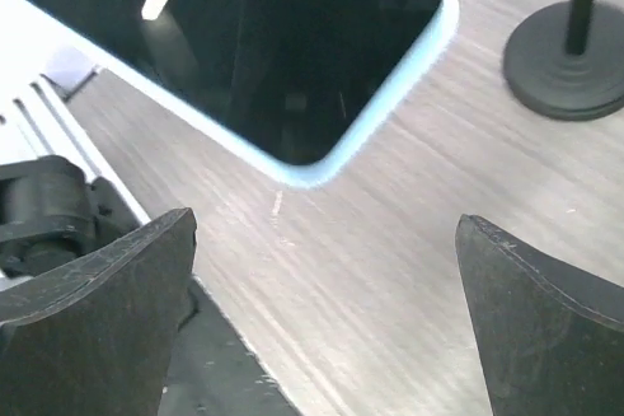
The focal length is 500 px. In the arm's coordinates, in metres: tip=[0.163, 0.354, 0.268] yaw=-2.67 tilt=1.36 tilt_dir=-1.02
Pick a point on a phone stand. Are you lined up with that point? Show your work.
Phone stand: pixel (577, 61)
Going straight down, the gripper lands at: (448, 343)
Gap right in the image: about 0.126 m
Gap up in the image: about 0.206 m
Image right, in the arm's axes = (cos(yaw), sin(yaw)) = (cos(-2.67), sin(-2.67)) = (-0.891, -0.454)
Image up, in the arm's axes = (-sin(yaw), cos(yaw)) = (0.454, -0.891)
Move = gap right * image right + gap up * image up = 0.126 * (-0.891, -0.454) + 0.206 * (0.454, -0.891) = (-0.019, -0.241) m
Goal = tip + move = (0.163, 0.354) + (-0.019, -0.241) = (0.144, 0.113) m
Distance to move = sqrt((-0.019)^2 + (-0.241)^2) = 0.242 m
Lined up (within 0.02 m)? 0.242 >= 0.02, so no
